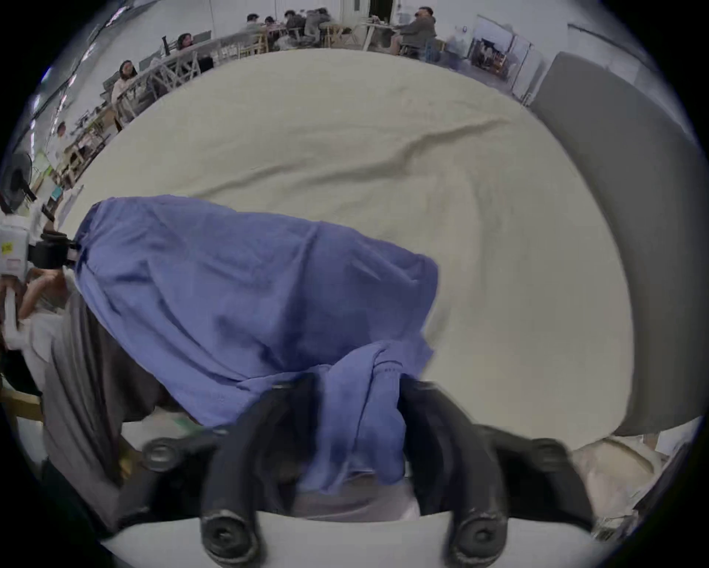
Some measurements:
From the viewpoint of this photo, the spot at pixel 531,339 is 6.0 inches away.
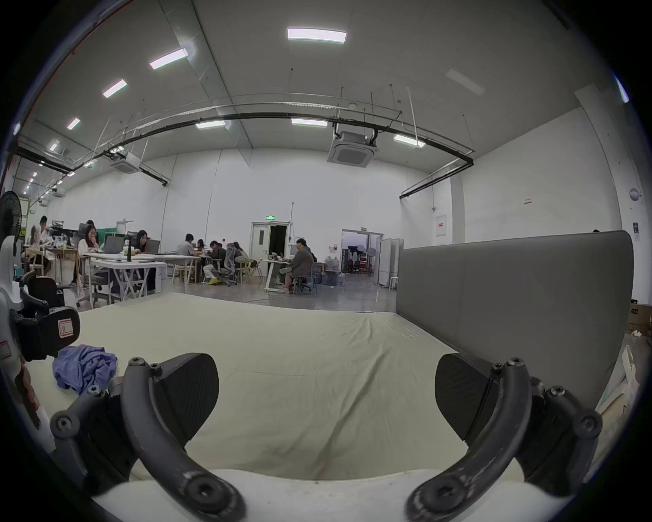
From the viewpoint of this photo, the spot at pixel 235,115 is 116.3 inches away.
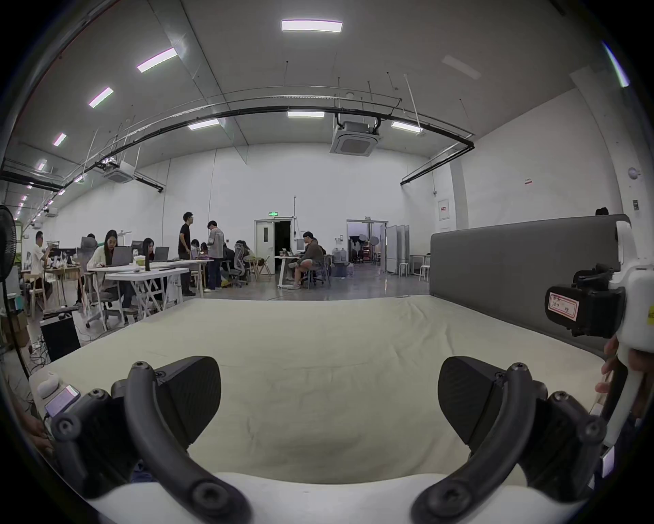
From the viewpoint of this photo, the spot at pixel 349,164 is 282.9 inches away.
